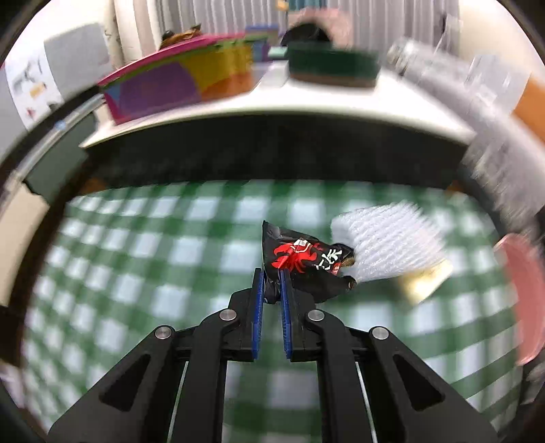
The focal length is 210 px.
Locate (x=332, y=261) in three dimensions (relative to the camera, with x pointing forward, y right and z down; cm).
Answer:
(11.7, 3.5, 2.3)

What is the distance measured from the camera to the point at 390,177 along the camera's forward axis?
0.224 m

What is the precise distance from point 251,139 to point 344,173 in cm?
11.3

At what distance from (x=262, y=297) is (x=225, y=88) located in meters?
0.225

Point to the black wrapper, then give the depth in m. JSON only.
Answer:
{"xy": [303, 262], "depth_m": 0.116}

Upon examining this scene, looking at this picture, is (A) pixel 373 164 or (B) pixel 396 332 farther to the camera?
(A) pixel 373 164

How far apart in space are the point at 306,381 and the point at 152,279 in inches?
6.80

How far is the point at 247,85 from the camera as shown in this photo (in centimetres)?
21.6

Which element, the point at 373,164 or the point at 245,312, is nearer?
the point at 245,312

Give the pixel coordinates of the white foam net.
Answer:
(388, 245)

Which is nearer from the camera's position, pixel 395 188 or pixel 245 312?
pixel 245 312

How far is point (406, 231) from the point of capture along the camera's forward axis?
0.426ft

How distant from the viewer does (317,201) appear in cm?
23.0

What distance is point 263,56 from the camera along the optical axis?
262 millimetres

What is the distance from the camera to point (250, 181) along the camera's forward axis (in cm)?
25.8

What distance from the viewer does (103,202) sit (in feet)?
0.888

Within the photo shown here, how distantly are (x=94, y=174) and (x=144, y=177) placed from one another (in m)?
0.131

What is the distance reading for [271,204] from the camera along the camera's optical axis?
0.766ft

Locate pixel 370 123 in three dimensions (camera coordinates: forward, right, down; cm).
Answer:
(17.8, 9.9, -10.0)
